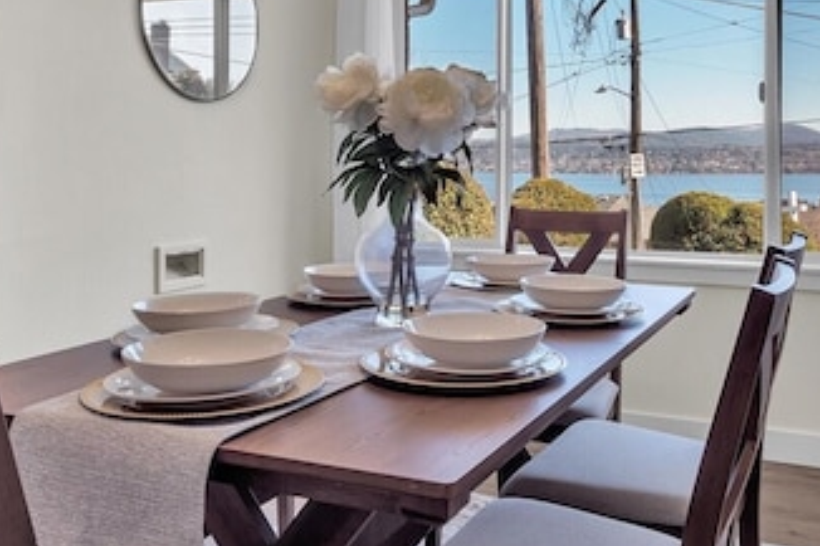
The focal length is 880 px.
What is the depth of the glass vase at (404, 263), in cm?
175.7
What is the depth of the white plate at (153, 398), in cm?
120.2
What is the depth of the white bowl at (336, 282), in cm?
207.0
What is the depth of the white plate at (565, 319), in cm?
186.7
